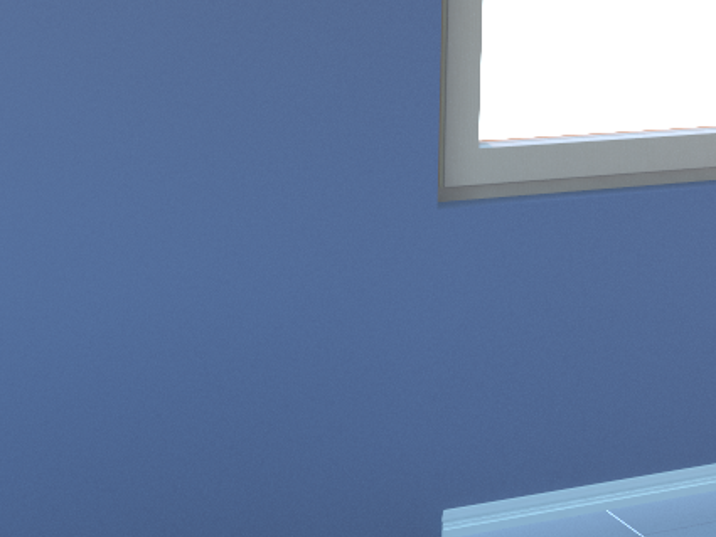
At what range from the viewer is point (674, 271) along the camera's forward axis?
3.22m

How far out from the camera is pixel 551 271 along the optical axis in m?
3.10

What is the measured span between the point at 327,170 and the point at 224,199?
208mm

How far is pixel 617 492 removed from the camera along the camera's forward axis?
3294 mm

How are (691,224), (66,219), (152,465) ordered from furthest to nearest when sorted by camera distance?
1. (691,224)
2. (152,465)
3. (66,219)

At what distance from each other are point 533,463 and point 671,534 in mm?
331

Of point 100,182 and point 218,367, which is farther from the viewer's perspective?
point 218,367

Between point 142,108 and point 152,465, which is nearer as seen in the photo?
point 142,108

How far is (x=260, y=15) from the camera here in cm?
273

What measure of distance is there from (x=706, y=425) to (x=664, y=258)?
0.43 metres

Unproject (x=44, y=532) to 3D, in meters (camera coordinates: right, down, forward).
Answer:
(-0.59, 0.50, 2.81)

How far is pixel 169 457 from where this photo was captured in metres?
2.87

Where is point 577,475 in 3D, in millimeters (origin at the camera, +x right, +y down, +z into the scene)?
(480, 454, 3248)

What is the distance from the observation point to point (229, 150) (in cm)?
277

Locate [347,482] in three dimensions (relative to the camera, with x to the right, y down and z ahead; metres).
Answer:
(-0.02, 0.44, 3.03)

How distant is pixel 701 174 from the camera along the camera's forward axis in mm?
3262

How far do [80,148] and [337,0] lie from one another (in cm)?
55

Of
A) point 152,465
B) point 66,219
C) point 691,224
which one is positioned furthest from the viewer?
point 691,224

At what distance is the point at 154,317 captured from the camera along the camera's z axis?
2789 mm

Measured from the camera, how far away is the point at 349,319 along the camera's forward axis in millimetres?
2943

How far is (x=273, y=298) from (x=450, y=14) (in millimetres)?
653

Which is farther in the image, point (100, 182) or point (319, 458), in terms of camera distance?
point (319, 458)

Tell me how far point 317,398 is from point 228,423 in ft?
0.61
